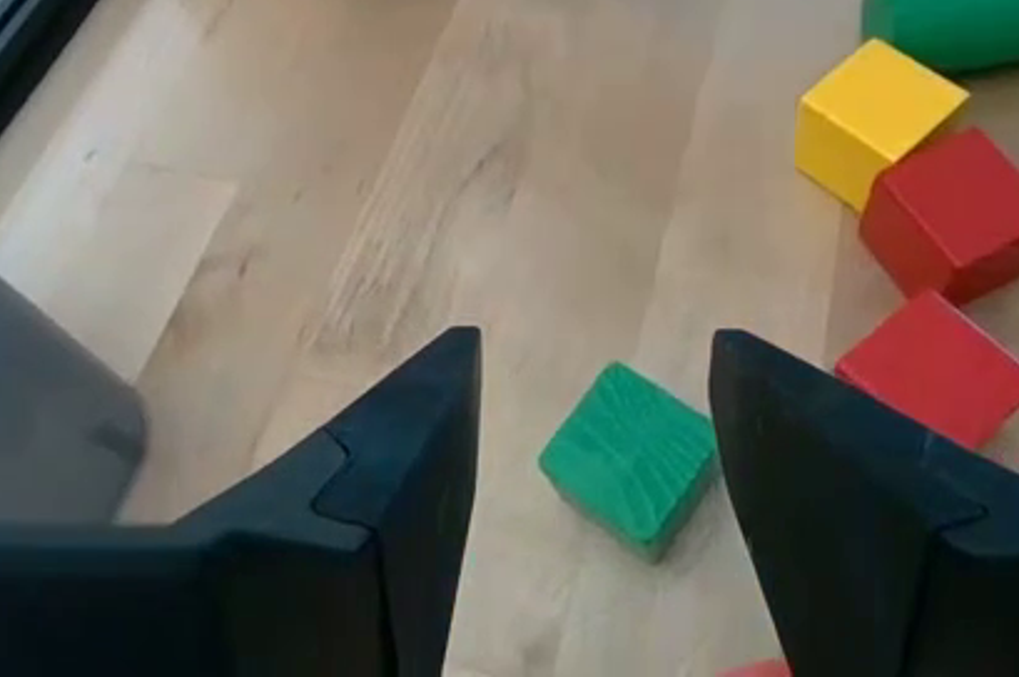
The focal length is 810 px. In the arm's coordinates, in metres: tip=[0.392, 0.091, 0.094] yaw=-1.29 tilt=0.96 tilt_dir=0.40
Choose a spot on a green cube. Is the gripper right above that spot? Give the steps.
Green cube: pixel (629, 454)
Going straight down, the gripper lands at: (630, 516)
Gap right in the picture ≈ 0.000 m
Gap up in the picture ≈ 0.012 m
Picture right, in the arm's axes = (cos(yaw), sin(yaw)) = (cos(-1.29), sin(-1.29)) = (0.277, -0.961)
Picture up, in the arm's axes = (-sin(yaw), cos(yaw)) = (0.961, 0.277)
Move = gap right × picture right + gap up × picture up = 0.000 × (0.277, -0.961) + 0.012 × (0.961, 0.277) = (0.012, 0.003) m
Target = tip + move = (0.392, 0.091) + (0.012, 0.003) = (0.404, 0.094) m
Distance to move = √(0.012² + 0.003²) = 0.012 m
Lined up (within 0.02 m)? 0.012 < 0.02, so yes
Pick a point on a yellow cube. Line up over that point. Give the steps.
Yellow cube: pixel (878, 118)
Going straight down, the gripper lands at: (630, 516)
Gap right in the picture ≈ 0.069 m
Gap up in the picture ≈ 0.092 m
Picture right, in the arm's axes = (cos(yaw), sin(yaw)) = (cos(-1.29), sin(-1.29)) = (0.277, -0.961)
Picture up, in the arm's axes = (-sin(yaw), cos(yaw)) = (0.961, 0.277)
Move = gap right × picture right + gap up × picture up = 0.069 × (0.277, -0.961) + 0.092 × (0.961, 0.277) = (0.108, -0.041) m
Target = tip + move = (0.392, 0.091) + (0.108, -0.041) = (0.500, 0.050) m
Distance to move = √(0.108² + (-0.041)²) = 0.116 m
Already lined up (within 0.02 m)? 0.116 ≥ 0.02, so no
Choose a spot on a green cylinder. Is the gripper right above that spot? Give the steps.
Green cylinder: pixel (990, 6)
Going straight down, the gripper lands at: (630, 516)
Gap right in the picture ≈ 0.107 m
Gap up in the picture ≈ 0.128 m
Picture right, in the arm's axes = (cos(yaw), sin(yaw)) = (cos(-1.29), sin(-1.29)) = (0.277, -0.961)
Picture up, in the arm's axes = (-sin(yaw), cos(yaw)) = (0.961, 0.277)
Move = gap right × picture right + gap up × picture up = 0.107 × (0.277, -0.961) + 0.128 × (0.961, 0.277) = (0.153, -0.067) m
Target = tip + move = (0.392, 0.091) + (0.153, -0.067) = (0.545, 0.024) m
Distance to move = √(0.153² + (-0.067)²) = 0.167 m
Lined up (within 0.02 m)? 0.167 ≥ 0.02, so no
